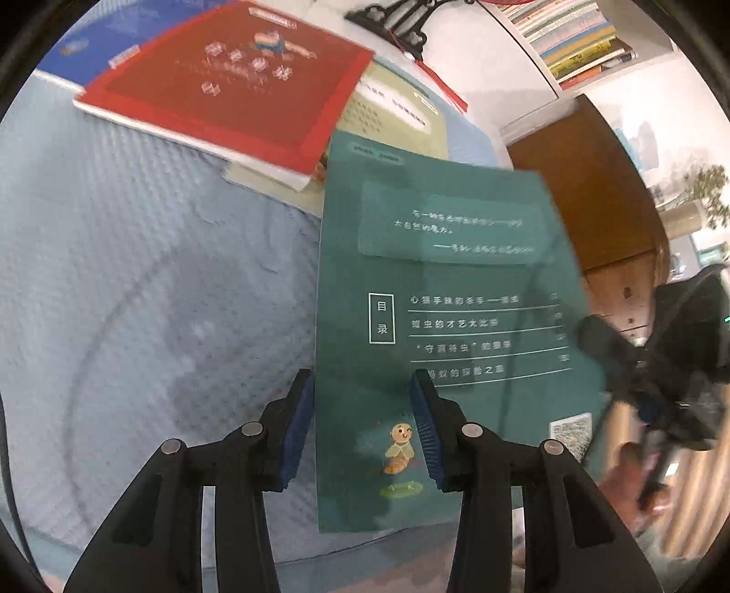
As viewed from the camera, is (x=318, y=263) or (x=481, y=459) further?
(x=318, y=263)

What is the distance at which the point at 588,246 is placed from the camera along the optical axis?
1.109 feet

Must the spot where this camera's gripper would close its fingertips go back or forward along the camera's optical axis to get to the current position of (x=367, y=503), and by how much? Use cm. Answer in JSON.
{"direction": "back", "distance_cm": 2.2}

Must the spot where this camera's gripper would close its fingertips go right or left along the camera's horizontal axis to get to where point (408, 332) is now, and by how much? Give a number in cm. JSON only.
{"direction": "right", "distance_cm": 2.3}

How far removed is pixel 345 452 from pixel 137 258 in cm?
12.6

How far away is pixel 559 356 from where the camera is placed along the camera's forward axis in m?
0.14

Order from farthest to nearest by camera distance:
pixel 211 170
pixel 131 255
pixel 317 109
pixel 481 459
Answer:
pixel 317 109 → pixel 211 170 → pixel 131 255 → pixel 481 459

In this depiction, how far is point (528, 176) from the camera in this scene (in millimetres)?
179

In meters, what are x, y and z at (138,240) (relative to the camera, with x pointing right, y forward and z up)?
(-0.098, 0.092, 0.028)

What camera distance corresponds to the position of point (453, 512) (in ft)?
0.37

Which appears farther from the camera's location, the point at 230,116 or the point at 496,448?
the point at 230,116

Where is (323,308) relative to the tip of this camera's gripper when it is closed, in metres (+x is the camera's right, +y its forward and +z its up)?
(-0.018, -0.002, 0.033)

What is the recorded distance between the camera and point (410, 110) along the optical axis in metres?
0.22

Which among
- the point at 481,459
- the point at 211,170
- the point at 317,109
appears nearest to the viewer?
the point at 481,459

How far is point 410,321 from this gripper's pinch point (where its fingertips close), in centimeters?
3.6

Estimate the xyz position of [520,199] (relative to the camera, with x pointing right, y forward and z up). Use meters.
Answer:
(0.117, 0.173, 0.078)

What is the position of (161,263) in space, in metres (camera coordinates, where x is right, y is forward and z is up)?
(-0.087, 0.098, 0.018)

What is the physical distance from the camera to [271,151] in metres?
0.13

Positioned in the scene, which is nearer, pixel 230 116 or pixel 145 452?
pixel 145 452

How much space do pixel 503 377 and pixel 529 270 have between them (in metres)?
0.07

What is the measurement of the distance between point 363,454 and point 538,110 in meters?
0.67

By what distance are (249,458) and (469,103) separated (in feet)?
1.94

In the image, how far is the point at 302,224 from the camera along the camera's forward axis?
142mm

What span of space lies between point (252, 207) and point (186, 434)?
0.363ft

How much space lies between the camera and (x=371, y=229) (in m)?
0.14

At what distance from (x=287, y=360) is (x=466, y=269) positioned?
0.358 ft

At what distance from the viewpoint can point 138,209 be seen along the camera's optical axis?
0.303 ft
